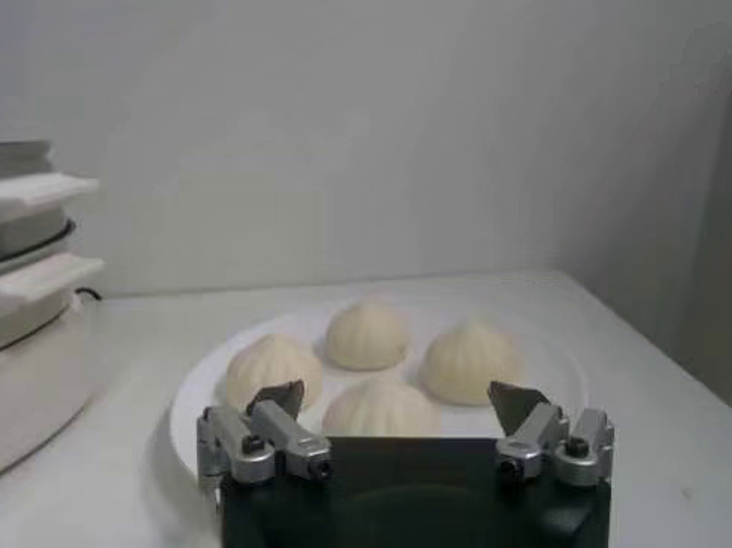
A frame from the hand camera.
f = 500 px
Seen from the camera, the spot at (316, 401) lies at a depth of 15.1 inches.
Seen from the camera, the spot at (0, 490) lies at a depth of 12.7 inches.
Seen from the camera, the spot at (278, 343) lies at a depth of 15.5 inches.
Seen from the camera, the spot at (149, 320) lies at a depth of 23.7 inches.
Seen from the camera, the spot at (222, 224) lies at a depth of 26.9 inches.
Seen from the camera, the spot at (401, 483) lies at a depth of 5.6 inches.
